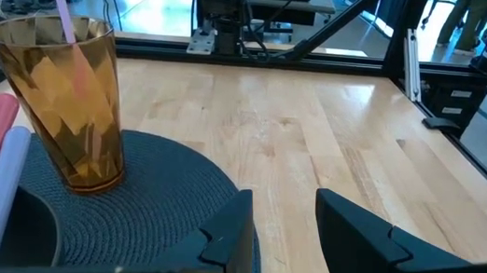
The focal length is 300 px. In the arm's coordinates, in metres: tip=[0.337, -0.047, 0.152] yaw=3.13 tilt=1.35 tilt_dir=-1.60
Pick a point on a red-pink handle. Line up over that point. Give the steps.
Red-pink handle: pixel (0, 114)
Going straight down, the gripper lands: below the picture
Error right in the picture ≈ -0.191 m
Error up in the picture ≈ 0.112 m
Picture right, in the arm's axes = (cos(yaw), sin(yaw)) = (cos(3.13), sin(3.13)) = (-1.000, 0.012)
Picture up, in the arm's axes = (-sin(yaw), cos(yaw)) = (-0.012, -1.000)
Move = error right × picture right + error up × picture up = -0.191 × (-1.000, 0.012) + 0.112 × (-0.012, -1.000) = (0.190, -0.114) m
Goal = tip + move = (0.337, -0.047) + (0.190, -0.114) = (0.527, -0.161) m
Distance to move = √(0.190² + (-0.114)²) = 0.222 m
Already lined up (within 0.02 m)? 0.222 ≥ 0.02, so no
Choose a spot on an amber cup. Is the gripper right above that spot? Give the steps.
Amber cup: pixel (62, 74)
Going straight down, the gripper lands: below the picture
Error right in the picture ≈ -0.159 m
Error up in the picture ≈ 0.142 m
Picture right, in the arm's axes = (cos(yaw), sin(yaw)) = (cos(3.13), sin(3.13)) = (-1.000, 0.012)
Picture up, in the arm's axes = (-sin(yaw), cos(yaw)) = (-0.012, -1.000)
Move = error right × picture right + error up × picture up = -0.159 × (-1.000, 0.012) + 0.142 × (-0.012, -1.000) = (0.157, -0.144) m
Goal = tip + move = (0.337, -0.047) + (0.157, -0.144) = (0.494, -0.191) m
Distance to move = √(0.157² + (-0.144)²) = 0.213 m
Lined up (within 0.02 m)? 0.213 ≥ 0.02, so no
